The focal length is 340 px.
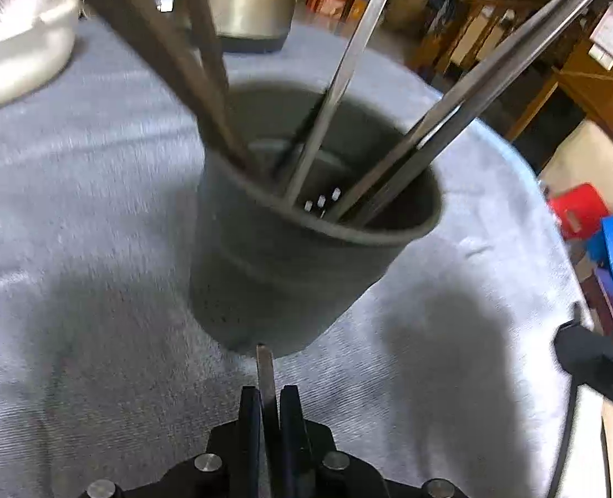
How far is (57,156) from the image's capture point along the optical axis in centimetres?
18.9

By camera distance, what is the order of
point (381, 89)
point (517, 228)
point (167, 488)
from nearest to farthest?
point (167, 488)
point (517, 228)
point (381, 89)

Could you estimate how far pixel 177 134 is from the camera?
23.5 centimetres

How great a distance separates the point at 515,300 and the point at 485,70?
246 mm

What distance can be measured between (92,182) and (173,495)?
196 mm

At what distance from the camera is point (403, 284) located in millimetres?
219

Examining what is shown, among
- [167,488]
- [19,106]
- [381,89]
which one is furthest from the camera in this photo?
[381,89]

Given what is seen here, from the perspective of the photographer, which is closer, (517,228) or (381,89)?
(517,228)

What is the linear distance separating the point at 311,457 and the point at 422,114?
44.9cm

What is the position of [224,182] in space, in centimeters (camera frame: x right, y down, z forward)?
(-2.0, -1.7, 8.5)

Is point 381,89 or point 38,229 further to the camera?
point 381,89

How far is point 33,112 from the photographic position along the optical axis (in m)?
0.21

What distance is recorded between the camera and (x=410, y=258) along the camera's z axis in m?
0.24

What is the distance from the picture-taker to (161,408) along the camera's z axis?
126 millimetres

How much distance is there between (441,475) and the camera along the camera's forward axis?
150 mm

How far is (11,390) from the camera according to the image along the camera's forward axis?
0.10 metres

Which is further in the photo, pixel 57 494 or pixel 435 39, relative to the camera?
pixel 435 39

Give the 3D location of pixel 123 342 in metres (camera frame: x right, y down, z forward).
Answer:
(-0.085, 0.041, 0.137)

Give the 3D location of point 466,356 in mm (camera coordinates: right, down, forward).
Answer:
(110, 67, 204)

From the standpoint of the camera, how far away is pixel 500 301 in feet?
0.83

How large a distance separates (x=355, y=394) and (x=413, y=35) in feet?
16.56

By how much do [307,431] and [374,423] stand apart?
8.7 centimetres

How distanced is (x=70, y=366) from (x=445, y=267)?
251mm
